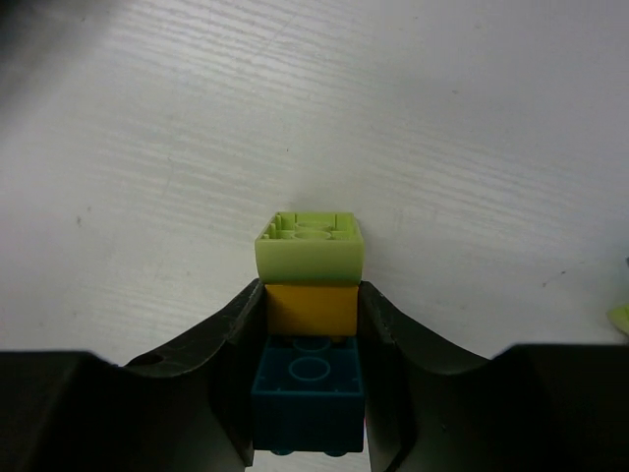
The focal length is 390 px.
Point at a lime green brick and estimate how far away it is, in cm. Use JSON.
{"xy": [309, 248], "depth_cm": 11.8}
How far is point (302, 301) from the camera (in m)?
0.126
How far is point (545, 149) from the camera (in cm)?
15.7
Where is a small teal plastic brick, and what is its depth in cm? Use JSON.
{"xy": [307, 392], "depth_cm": 10.0}
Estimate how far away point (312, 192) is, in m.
0.164
